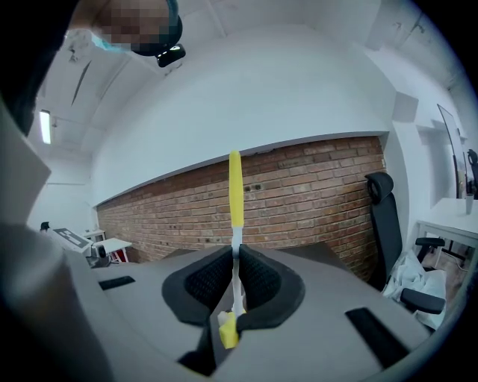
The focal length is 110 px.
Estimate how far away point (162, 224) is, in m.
0.96
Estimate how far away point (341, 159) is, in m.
0.59
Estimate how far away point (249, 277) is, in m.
0.08
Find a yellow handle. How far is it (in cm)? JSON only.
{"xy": [236, 191], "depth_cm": 11.9}
